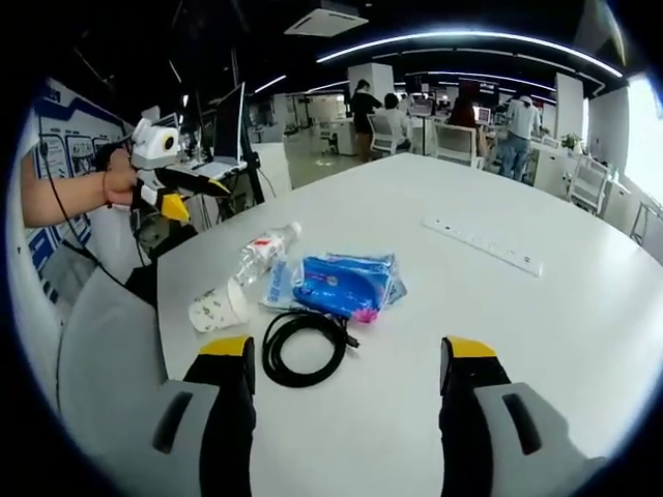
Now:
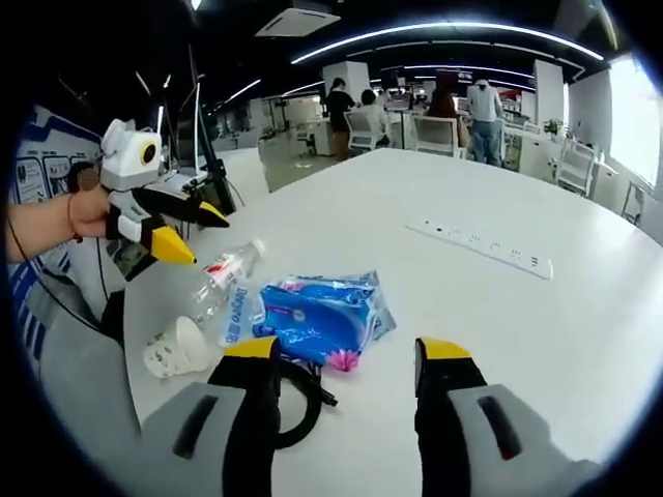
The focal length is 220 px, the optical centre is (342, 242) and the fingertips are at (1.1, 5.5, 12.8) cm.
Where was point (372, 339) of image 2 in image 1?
[388, 301]
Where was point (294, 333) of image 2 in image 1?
[328, 294]
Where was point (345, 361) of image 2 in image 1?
[367, 316]
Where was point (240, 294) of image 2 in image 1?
[281, 265]
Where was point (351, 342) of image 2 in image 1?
[372, 301]
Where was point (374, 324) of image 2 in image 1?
[390, 290]
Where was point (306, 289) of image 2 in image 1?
[339, 261]
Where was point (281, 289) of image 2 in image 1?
[320, 259]
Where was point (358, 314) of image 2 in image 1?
[380, 279]
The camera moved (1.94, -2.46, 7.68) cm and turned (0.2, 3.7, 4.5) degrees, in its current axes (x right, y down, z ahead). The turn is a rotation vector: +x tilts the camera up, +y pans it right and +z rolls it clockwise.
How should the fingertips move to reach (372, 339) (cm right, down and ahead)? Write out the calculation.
Same point in image 1: (388, 301)
Lens distortion: too large to triangulate
Depth: about 22.0 cm
Right of the camera: about 3.3 cm
Down from the camera: about 10.6 cm
Offset = (right, down, depth) - fingertips = (3.3, 10.6, 22.0) - (1.1, 5.5, 12.8) = (2.2, 5.1, 9.2) cm
Is that point where the fingertips would close? no
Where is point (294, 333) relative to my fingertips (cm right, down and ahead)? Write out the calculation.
Same point in image 1: (328, 294)
Lens distortion: too large to triangulate
Depth: about 22.0 cm
Right of the camera: about -5.2 cm
Down from the camera: about 10.0 cm
Offset = (right, down, depth) - fingertips = (-5.2, 10.0, 22.0) - (1.1, 5.5, 12.8) = (-6.3, 4.5, 9.2) cm
Is that point where the fingertips would close? no
